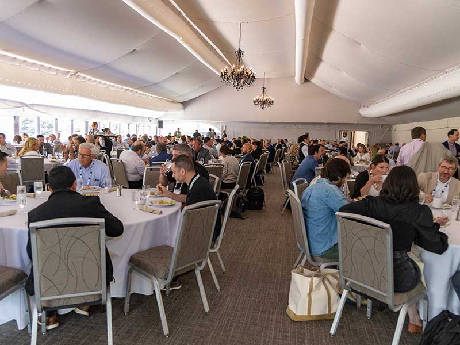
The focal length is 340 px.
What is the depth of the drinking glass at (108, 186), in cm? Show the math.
Opposite edges: (107, 178), (108, 192)
Actual size: about 14.6 cm
Apparent size = sqrt((108 - 107)^2 + (192 - 178)^2) = 14 px
Distance from the camera = focal length * actual size / apparent size = 340 * 14.6 / 14 = 354.6 cm
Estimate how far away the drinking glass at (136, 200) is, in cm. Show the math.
Opposite edges: (136, 190), (136, 209)
Actual size: about 17.1 cm
Apparent size = 209 - 190 = 19 px
Distance from the camera = focal length * actual size / apparent size = 340 * 17.1 / 19 = 306.0 cm
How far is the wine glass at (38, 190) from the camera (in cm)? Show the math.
Opposite edges: (38, 181), (38, 197)
Actual size: about 15.5 cm
Apparent size = 197 - 181 = 16 px
Distance from the camera = focal length * actual size / apparent size = 340 * 15.5 / 16 = 329.4 cm
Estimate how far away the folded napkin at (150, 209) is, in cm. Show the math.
Opposite edges: (138, 206), (162, 213)
Actual size: about 21.0 cm
Apparent size = sqrt((162 - 138)^2 + (213 - 206)^2) = 25 px
Distance from the camera = focal length * actual size / apparent size = 340 * 21.0 / 25 = 285.6 cm
